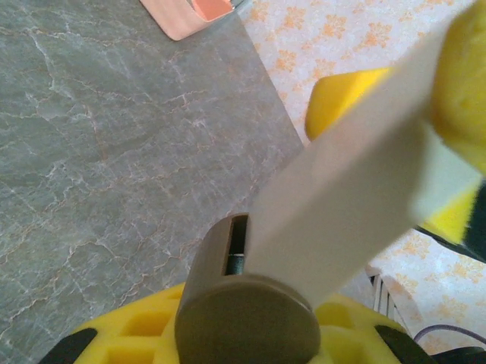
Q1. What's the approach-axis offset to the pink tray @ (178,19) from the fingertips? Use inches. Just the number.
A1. 12

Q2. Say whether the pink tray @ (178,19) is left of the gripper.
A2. yes

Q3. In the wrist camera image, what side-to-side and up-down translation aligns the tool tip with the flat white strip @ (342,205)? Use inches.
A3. right 1 / up 2

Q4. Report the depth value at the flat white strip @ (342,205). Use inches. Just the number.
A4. 2

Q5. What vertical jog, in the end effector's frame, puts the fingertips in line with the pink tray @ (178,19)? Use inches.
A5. up 4

